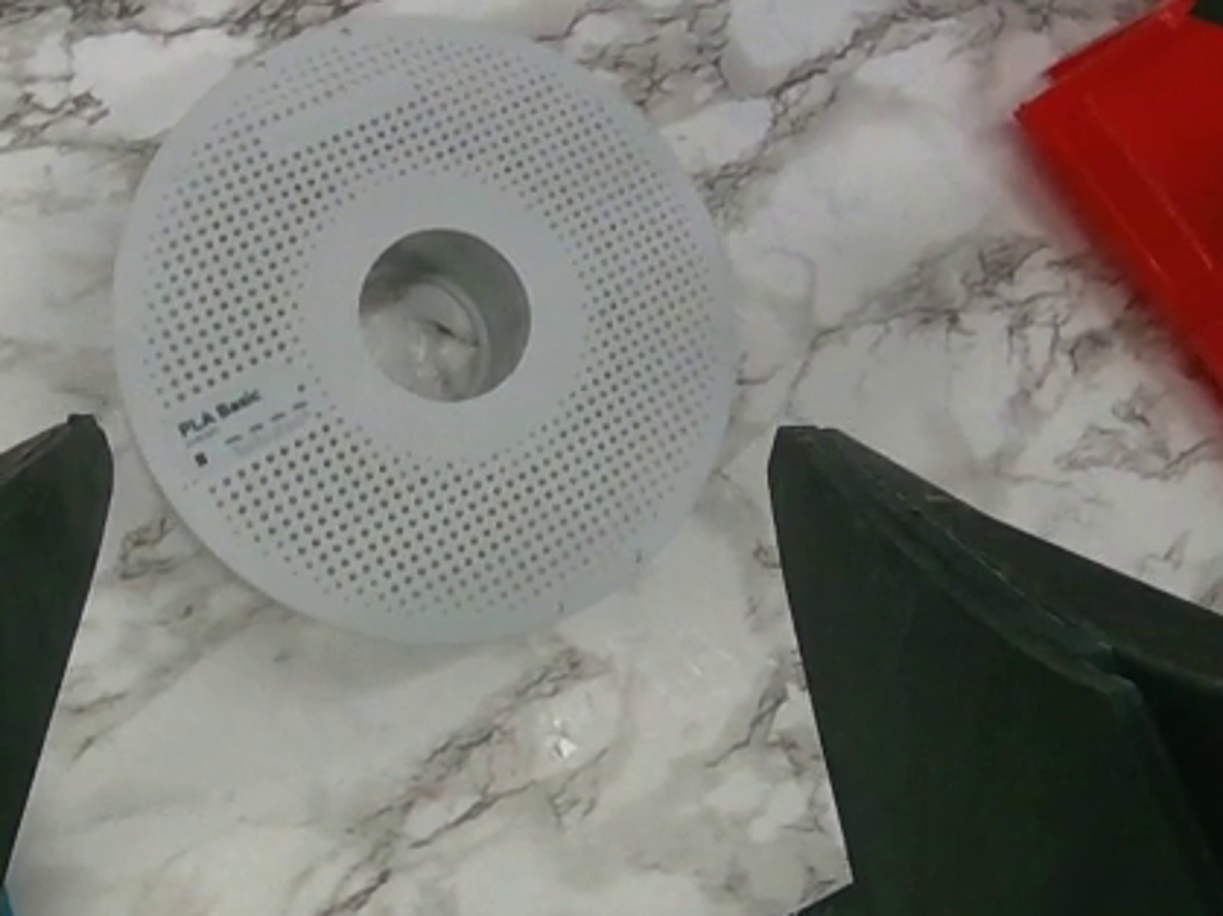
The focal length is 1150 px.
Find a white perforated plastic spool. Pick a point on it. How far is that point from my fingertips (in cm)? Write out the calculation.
Where the fingertips would meet: pixel (446, 458), depth ≈ 14.9 cm
White perforated plastic spool: pixel (401, 517), depth ≈ 33.8 cm
Ahead = object depth - fingertip depth = 33.8 - 14.9 = 18.9 cm
Right of the fingertips ≈ -2.1 cm
Down from the fingertips ≈ 4.1 cm
Total distance = √(ahead² + right² + down²) = √(18.9² + (-2.1)² + 4.1²) = 19.5 cm
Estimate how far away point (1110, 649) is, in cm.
7.7
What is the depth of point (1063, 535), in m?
0.484
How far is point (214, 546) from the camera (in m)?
0.321
